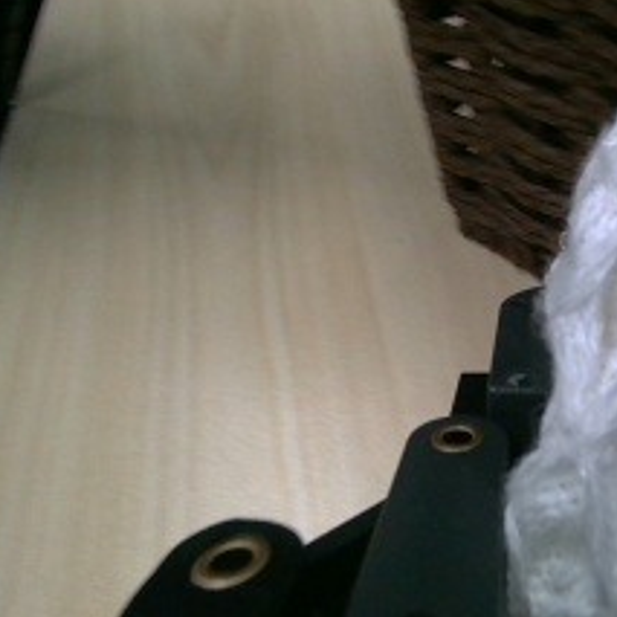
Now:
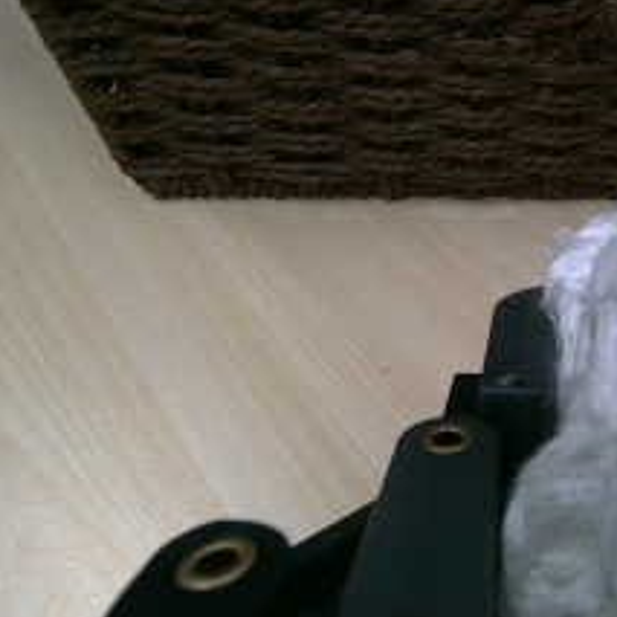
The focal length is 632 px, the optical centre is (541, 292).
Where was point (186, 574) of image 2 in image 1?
on the gripper
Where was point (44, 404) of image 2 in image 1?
out of view
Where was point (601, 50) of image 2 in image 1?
out of view
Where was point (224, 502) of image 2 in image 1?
out of view
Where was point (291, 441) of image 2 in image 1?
out of view
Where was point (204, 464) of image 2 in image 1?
out of view
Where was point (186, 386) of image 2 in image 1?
out of view
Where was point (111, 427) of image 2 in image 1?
out of view
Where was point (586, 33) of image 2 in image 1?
out of view
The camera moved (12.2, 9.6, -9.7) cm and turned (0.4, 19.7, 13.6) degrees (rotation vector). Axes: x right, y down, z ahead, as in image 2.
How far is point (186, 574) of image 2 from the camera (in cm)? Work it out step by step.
In image 1: it moves with the camera, so can't triangulate
Depth ≈ 5.8 cm
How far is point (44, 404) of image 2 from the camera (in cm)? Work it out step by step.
In image 1: out of view, so can't triangulate
Depth ≈ 15.9 cm
